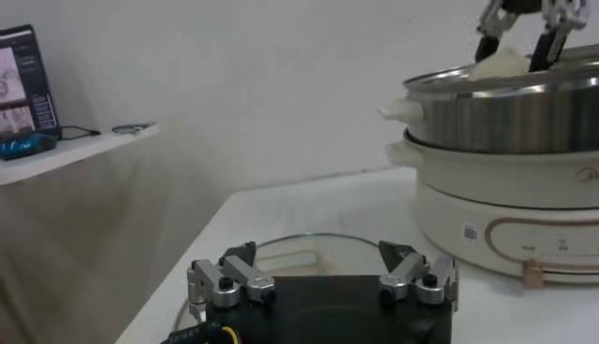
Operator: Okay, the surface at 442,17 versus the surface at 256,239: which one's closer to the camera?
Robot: surface at 256,239
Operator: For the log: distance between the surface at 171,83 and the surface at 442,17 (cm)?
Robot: 62.7
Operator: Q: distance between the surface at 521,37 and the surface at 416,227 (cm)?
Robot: 49.6
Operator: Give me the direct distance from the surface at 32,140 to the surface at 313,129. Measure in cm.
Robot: 52.7
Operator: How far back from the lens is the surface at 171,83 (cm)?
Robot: 73.6
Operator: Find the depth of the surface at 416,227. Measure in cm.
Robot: 47.6
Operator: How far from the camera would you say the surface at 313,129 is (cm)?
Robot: 74.3
